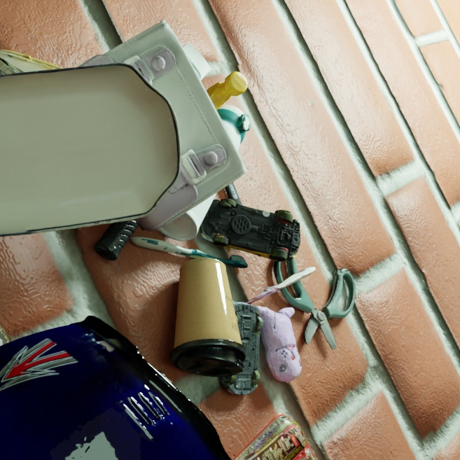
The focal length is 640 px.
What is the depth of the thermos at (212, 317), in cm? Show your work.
Edges: (215, 259), (203, 375)
True span across the line of sight: about 14.5 cm
Span in pixels = sqrt((215 - 203)^2 + (375 - 259)^2) = 117 px
Depth = focal length * true span / span in pixels = 640 * 14.5 / 117 = 79.3 cm
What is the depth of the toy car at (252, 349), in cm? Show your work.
Edges: (253, 305), (236, 394)
True span across the line of sight: about 11.9 cm
Span in pixels = sqrt((253 - 236)^2 + (394 - 305)^2) = 91 px
Depth = focal length * true span / span in pixels = 640 * 11.9 / 91 = 83.7 cm
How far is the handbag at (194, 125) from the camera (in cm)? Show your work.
Edges: (129, 40), (199, 204)
True span across the line of sight: about 20.4 cm
Span in pixels = sqrt((199 - 129)^2 + (204 - 40)^2) = 178 px
Depth = focal length * true span / span in pixels = 640 * 20.4 / 178 = 73.3 cm
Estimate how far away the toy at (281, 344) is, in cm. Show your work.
Edges: (276, 311), (284, 382)
True span across the line of sight: about 9.9 cm
Span in pixels = sqrt((284 - 276)^2 + (382 - 311)^2) = 71 px
Depth = focal length * true span / span in pixels = 640 * 9.9 / 71 = 89.2 cm
